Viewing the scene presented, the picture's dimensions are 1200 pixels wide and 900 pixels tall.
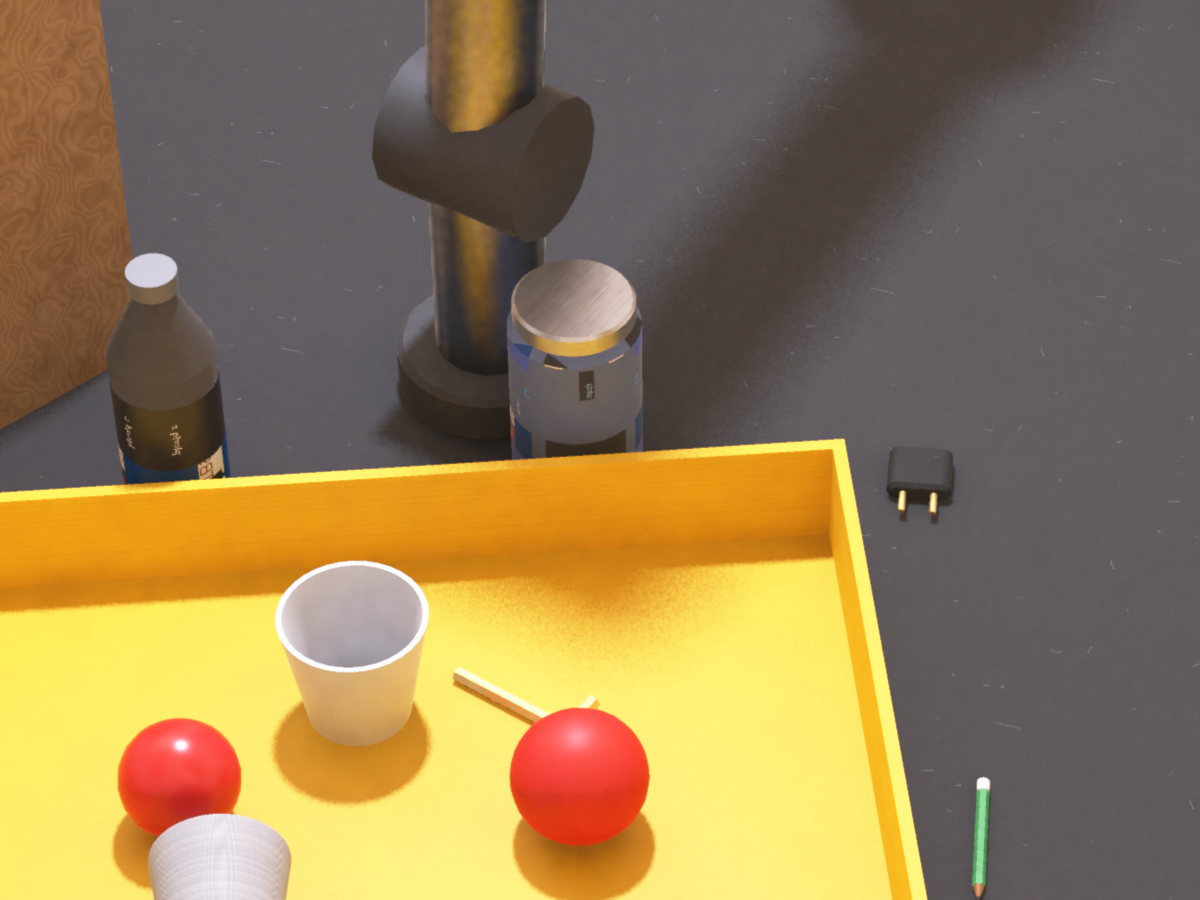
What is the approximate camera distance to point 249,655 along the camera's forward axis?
2251 mm

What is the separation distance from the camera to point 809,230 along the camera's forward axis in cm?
252.7

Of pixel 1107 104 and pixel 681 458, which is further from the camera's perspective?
pixel 1107 104

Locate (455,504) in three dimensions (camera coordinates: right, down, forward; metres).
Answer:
(-0.086, 0.033, 2.275)

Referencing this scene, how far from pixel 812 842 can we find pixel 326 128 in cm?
71.3

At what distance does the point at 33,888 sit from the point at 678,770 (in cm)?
37.0

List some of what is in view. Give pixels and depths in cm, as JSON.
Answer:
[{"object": "cup", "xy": [354, 648], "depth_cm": 222.9}, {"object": "charger", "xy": [919, 475], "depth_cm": 233.8}]

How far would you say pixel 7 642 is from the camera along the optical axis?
7.418 ft

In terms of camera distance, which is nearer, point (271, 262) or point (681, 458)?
point (681, 458)

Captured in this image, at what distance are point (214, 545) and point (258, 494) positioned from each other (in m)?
0.050

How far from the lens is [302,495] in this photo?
7.415 feet

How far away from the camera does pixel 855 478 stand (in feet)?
7.731

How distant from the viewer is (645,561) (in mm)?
2303

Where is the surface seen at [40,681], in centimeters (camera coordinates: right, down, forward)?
(-32.9, 13.6, 223.8)

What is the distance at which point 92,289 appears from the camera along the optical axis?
7.834ft

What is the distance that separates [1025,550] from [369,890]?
0.468m

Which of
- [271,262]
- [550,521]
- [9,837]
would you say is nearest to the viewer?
[9,837]

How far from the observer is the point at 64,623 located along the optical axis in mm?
2272
